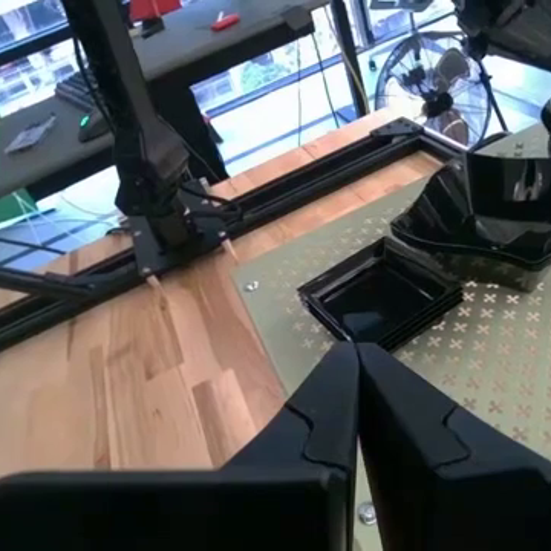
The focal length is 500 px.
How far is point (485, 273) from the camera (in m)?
0.262
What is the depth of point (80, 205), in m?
2.659
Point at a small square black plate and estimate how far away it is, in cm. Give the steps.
Position in the image: (381, 296)
Endpoints: (329, 328), (437, 263)
Size in pixels = √((437 - 329)² + (328 - 263)²) = 126 px
True size ≈ 6.5 cm
Depth = focal length × true size / size in pixels = 500 × 6.5 / 126 = 25.8 cm
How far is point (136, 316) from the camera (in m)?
0.607
